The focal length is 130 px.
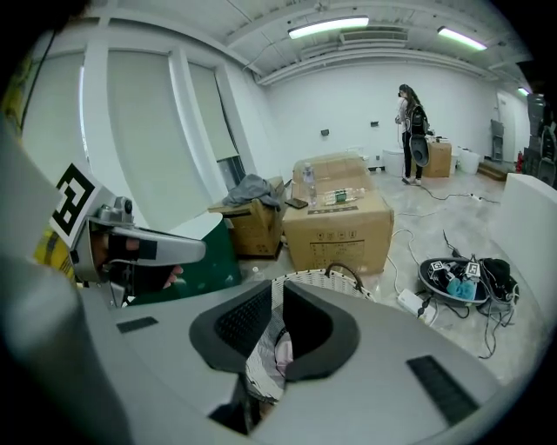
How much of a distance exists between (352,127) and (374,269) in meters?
2.888

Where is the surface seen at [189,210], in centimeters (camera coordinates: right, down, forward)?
(-92.4, -9.5, 118.8)

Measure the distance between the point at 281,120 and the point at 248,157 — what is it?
157.7cm

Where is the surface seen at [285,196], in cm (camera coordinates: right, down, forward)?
(6.4, -24.3, 135.9)

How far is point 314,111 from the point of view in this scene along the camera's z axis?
2.297m

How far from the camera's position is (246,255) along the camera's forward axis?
1112mm

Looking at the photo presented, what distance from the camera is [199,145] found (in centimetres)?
114.8

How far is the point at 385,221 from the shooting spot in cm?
49.9

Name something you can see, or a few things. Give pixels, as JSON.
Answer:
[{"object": "person", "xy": [406, 130]}]

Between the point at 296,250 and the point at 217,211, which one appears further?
the point at 217,211

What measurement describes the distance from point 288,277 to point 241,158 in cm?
203.7

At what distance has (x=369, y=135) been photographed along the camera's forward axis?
2.143 meters

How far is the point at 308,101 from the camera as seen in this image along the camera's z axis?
2.217m

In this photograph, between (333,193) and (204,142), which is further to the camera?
(204,142)

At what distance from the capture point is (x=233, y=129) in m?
1.739

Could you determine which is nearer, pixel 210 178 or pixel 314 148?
pixel 210 178

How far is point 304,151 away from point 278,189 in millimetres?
2186

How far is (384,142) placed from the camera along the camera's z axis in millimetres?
2081
